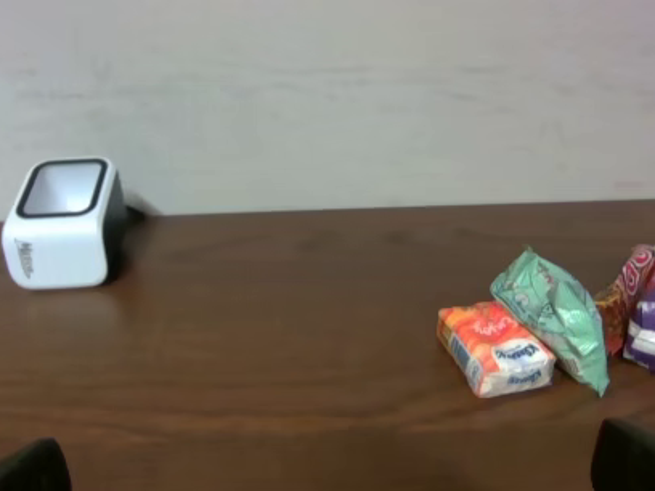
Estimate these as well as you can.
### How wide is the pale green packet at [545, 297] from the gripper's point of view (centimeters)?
Approximately 4.3 centimeters

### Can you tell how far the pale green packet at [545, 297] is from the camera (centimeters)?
Approximately 36.3 centimeters

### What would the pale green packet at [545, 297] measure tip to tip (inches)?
Approximately 3.9 inches

